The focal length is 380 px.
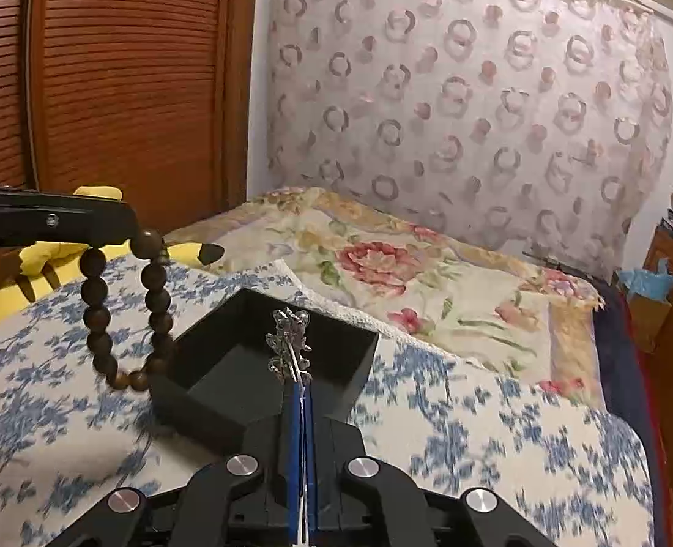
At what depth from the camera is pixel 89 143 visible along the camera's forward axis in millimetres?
781

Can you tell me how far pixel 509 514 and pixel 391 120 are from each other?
2.09 metres

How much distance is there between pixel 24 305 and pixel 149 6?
0.88 m

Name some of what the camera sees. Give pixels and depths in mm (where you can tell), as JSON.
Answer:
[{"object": "open black box", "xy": [262, 372]}, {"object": "silver ornate hairpin", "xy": [290, 342], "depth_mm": 149}, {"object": "bracelet", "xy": [133, 314]}]

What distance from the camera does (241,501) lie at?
66 mm

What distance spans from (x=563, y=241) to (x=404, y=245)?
1.14 m

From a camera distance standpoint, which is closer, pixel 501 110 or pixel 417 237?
pixel 417 237

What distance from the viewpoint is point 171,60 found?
940 mm

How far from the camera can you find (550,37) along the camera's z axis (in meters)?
1.40

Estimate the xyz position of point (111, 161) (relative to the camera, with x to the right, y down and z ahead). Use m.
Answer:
(-0.607, -0.319, 0.871)

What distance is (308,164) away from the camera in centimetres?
223.0

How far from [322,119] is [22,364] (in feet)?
6.81

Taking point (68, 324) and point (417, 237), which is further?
point (417, 237)

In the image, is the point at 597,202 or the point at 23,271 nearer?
the point at 23,271

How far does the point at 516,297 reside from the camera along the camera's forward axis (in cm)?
106.1

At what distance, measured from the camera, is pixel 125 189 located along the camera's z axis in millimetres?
952

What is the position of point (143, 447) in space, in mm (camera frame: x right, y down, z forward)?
(-140, 127, 229)

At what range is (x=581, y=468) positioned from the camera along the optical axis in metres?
0.24
